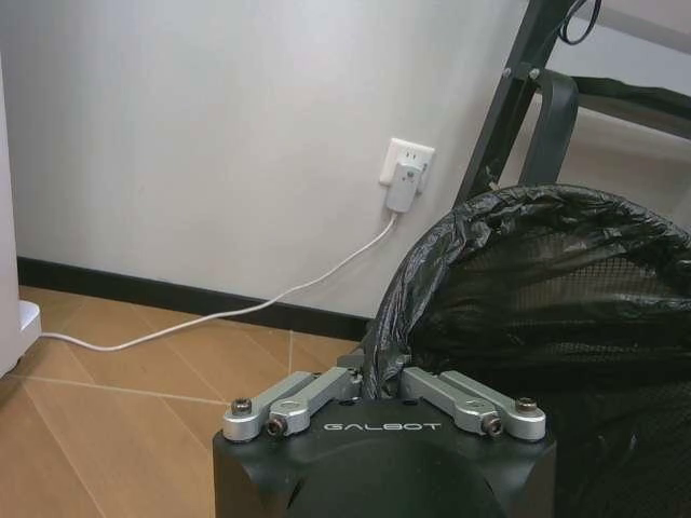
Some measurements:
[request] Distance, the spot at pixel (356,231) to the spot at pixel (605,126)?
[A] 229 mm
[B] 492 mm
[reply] B
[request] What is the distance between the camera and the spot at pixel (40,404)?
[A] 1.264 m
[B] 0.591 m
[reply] B
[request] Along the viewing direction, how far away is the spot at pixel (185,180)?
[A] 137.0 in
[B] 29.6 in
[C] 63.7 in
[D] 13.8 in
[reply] B
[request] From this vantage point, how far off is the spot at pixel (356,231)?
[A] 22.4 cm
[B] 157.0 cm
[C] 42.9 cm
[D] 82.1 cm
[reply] D
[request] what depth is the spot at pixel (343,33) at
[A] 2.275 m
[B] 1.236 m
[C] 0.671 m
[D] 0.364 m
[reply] C
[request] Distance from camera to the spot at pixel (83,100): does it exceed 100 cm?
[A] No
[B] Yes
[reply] A
